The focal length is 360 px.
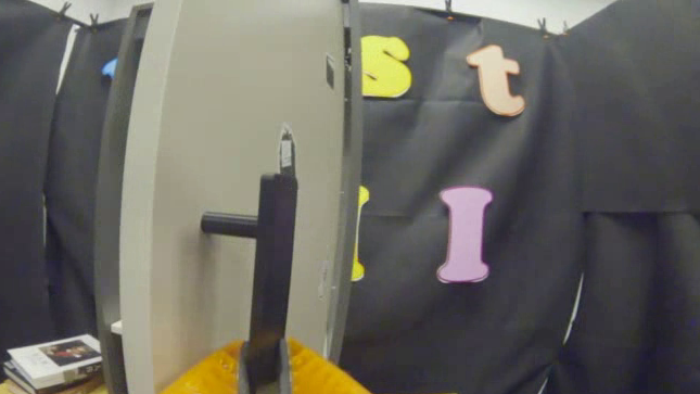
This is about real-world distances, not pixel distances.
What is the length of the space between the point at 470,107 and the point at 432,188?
232 mm

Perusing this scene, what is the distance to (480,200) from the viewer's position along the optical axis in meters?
0.737

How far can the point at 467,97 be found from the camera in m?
0.754

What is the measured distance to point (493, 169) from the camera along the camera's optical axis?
2.437ft

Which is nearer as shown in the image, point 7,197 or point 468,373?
point 7,197

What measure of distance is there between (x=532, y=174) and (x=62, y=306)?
1245mm

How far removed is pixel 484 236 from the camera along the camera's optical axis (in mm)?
735

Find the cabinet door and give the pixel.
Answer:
[224,166]

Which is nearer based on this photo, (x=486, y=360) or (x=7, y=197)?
(x=7, y=197)

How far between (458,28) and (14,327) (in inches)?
54.47

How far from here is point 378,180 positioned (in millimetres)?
723

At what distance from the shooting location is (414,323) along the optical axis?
0.702m

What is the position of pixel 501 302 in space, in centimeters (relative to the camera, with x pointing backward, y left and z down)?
(-73.3, -36.8, 26.4)

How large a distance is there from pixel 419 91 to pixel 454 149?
0.160 meters

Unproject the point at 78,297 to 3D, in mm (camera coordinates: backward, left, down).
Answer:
(-655, 673, 298)

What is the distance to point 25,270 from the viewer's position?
545 millimetres

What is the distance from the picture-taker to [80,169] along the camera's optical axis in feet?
2.135
